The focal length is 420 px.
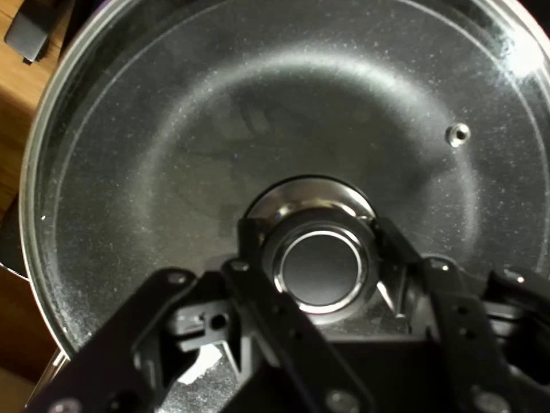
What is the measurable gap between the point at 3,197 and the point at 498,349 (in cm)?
127.3

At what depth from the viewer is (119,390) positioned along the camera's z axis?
0.257 feet

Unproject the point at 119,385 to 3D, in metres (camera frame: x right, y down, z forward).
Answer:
(-0.030, 0.035, 0.079)

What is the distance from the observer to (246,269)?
0.406ft

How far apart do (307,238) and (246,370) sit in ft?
0.228

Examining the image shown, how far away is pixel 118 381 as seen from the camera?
0.262ft

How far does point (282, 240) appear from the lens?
16.4 cm

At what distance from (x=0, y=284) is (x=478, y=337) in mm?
1357

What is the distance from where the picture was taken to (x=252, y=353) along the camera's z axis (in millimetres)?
100

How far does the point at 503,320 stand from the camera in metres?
0.120

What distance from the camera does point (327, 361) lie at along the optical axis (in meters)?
0.079

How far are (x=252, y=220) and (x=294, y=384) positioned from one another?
0.092m

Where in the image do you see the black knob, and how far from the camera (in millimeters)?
[322,269], 166 millimeters

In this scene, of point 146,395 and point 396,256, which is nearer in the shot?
point 146,395

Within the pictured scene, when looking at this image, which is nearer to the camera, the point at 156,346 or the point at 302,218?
the point at 156,346

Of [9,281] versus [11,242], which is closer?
[11,242]

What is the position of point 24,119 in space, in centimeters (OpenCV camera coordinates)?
(-65.1, -22.6, 104.5)

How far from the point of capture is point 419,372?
0.292ft
